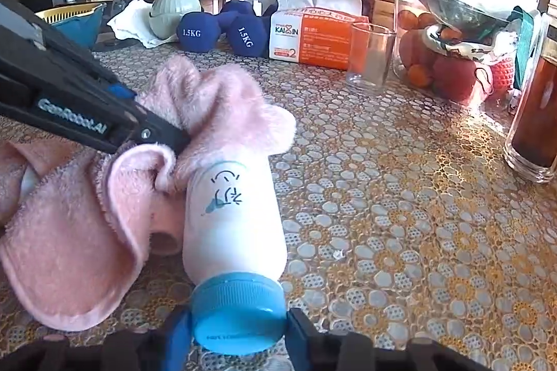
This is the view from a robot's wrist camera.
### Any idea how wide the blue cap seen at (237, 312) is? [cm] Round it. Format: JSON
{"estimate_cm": 3}

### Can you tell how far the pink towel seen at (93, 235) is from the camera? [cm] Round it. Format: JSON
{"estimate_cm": 19}

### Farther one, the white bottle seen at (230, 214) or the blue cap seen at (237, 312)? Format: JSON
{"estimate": "white bottle"}

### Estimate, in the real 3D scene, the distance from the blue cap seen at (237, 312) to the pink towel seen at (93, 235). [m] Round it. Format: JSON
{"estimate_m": 0.10}

